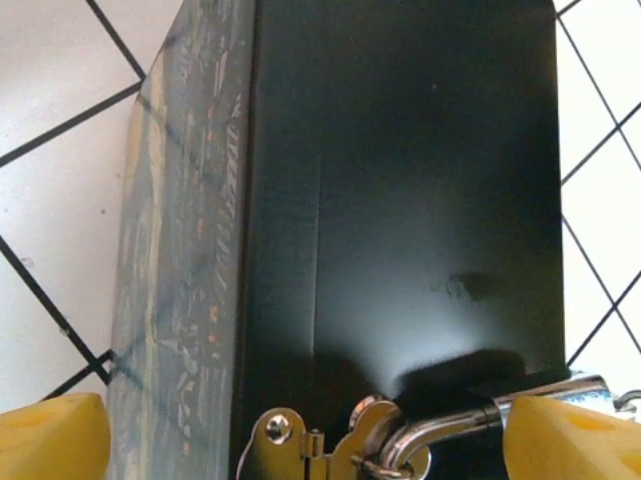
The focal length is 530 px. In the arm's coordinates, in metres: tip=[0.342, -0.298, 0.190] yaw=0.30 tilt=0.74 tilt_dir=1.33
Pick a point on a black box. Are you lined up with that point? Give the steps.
Black box: pixel (409, 174)
Spot straight below the gripper: (307, 421)
Offset right in the picture ≈ 0.025 m
Offset up in the picture ≈ 0.049 m
Picture right, in the arm's axes = (cos(yaw), sin(yaw)) = (cos(0.30), sin(0.30)) = (0.955, 0.296)
Picture up, in the arm's axes = (-sin(yaw), cos(yaw)) = (-0.296, 0.955)
Move = offset right × picture right + offset up × picture up = 0.025 × (0.955, 0.296) + 0.049 × (-0.296, 0.955) = (0.009, 0.054) m
New position = tip + move = (0.342, -0.298) + (0.009, 0.054) = (0.351, -0.244) m
Length of the move = √(0.009² + 0.054²) = 0.055 m
Lined up (within 0.02 m)? 0.055 ≥ 0.02, so no
